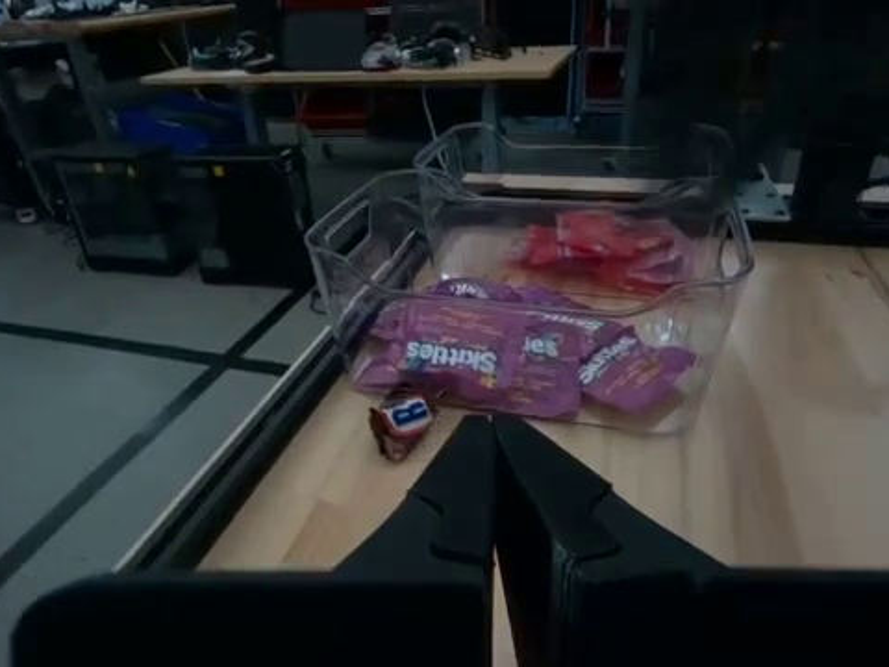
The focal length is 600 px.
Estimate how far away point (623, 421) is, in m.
0.36
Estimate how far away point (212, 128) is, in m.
2.92
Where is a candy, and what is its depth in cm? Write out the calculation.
Pixel: (630, 373)
Edge pixels: (594, 354), (675, 389)
Size in pixels = sqrt((675 - 594)^2 + (389 - 354)^2) = 88 px
Physical size ≈ 5.4 cm
Depth = focal length * physical size / size in pixels = 600 * 5.4 / 88 = 36.8 cm
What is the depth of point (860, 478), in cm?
31.2
